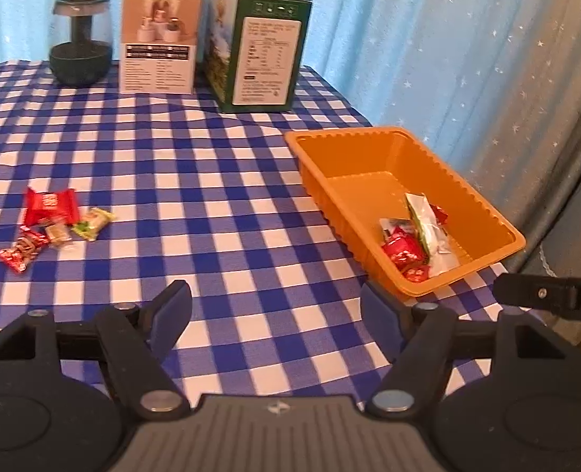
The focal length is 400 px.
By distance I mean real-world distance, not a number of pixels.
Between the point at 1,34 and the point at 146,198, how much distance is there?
2.714ft

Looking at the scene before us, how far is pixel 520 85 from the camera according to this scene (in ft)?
3.277

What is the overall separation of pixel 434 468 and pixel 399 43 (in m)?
1.008

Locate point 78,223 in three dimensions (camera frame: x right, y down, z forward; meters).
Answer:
(-0.223, -0.009, 0.377)

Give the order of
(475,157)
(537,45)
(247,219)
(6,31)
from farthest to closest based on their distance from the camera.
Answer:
(475,157) > (537,45) > (6,31) > (247,219)

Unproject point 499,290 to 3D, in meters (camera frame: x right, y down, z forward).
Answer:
(0.124, 0.035, 0.212)

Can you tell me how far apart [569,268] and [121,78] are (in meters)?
1.352

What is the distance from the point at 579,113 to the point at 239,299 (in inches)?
46.74

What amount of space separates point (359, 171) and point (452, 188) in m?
0.138

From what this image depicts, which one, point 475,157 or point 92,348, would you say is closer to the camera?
point 92,348

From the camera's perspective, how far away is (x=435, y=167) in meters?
0.520

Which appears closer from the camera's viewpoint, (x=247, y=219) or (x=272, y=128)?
(x=247, y=219)

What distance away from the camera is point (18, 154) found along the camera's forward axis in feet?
1.413

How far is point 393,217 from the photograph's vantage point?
510 mm

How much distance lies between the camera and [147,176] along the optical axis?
46.3 cm

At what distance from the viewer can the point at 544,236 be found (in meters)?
1.217

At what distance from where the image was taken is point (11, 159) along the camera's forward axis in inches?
16.50

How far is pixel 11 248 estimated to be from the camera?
12.64 inches

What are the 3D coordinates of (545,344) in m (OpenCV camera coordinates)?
(0.059, 0.027, 0.075)

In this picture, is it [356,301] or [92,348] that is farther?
[356,301]

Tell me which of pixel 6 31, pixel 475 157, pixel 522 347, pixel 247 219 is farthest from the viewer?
pixel 475 157

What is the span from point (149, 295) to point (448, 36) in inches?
35.81

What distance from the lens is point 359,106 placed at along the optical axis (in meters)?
1.000
